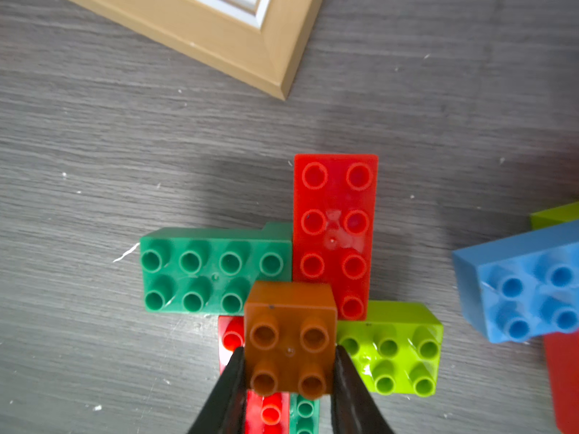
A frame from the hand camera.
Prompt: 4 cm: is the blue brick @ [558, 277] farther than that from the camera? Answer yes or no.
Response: Yes

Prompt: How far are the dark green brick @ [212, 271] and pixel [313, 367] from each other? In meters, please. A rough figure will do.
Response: 0.05 m

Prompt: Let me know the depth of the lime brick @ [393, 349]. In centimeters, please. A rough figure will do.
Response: 10 cm

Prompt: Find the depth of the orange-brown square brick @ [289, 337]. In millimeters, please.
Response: 81 mm

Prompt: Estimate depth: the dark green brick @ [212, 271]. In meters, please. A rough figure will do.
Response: 0.10 m

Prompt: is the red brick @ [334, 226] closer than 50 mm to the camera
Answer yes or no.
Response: No

